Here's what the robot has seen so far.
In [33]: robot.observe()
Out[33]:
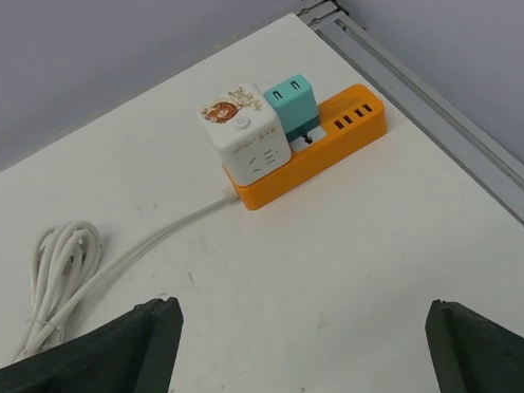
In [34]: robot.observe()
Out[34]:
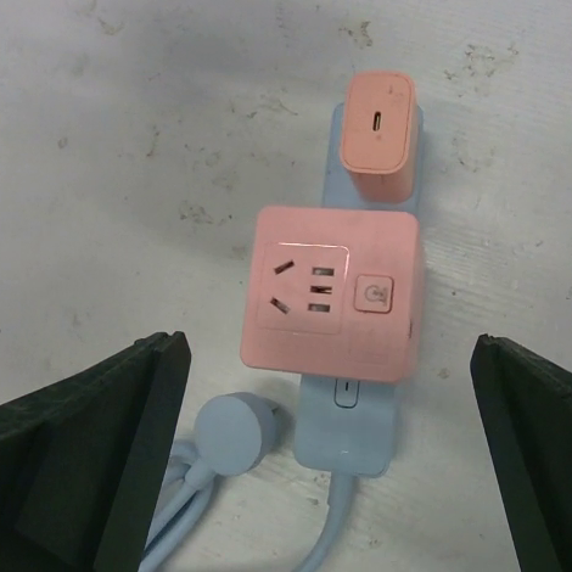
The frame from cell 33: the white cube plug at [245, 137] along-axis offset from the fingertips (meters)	0.225
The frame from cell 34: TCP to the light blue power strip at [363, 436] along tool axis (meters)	0.015
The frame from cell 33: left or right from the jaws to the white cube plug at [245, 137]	left
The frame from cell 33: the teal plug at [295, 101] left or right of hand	left
